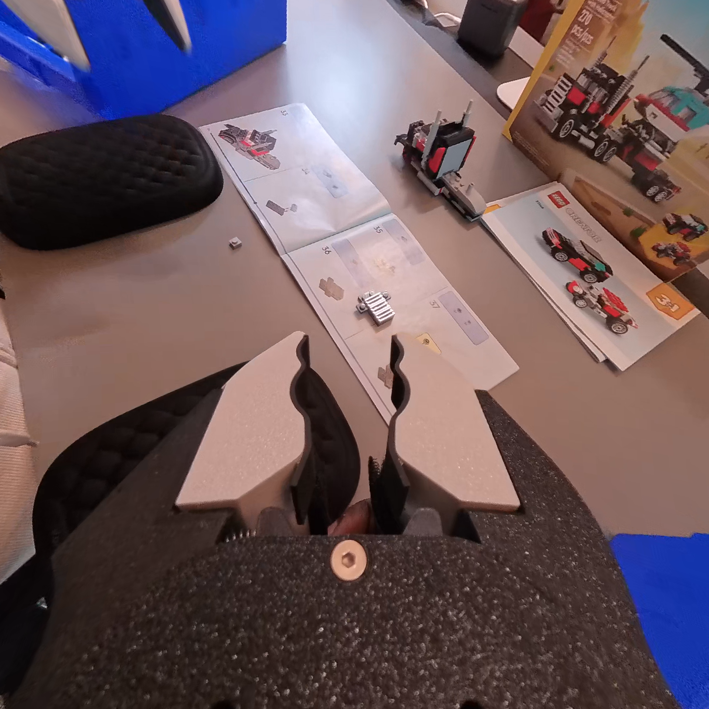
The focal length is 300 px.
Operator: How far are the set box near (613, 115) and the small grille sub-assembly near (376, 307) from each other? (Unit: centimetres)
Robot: 29.8 centimetres.
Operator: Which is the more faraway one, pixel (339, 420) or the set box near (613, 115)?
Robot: The set box near (613, 115).
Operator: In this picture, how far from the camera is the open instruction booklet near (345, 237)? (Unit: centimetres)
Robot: 28.7 centimetres.
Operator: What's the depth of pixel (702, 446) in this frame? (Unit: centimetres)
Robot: 24.4 centimetres.
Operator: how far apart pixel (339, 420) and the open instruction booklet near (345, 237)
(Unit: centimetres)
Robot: 17.7 centimetres.
